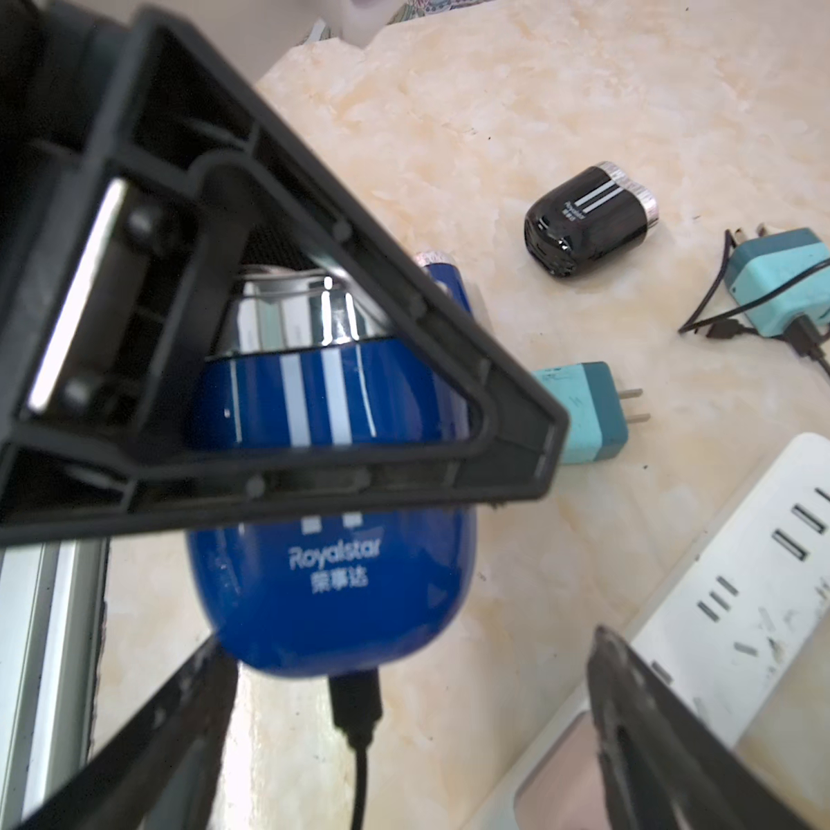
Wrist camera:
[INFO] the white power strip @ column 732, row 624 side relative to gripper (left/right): right
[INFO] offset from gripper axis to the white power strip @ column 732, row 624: right: 11.9 centimetres, down: 5.9 centimetres
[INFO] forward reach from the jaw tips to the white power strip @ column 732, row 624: 5.8 centimetres
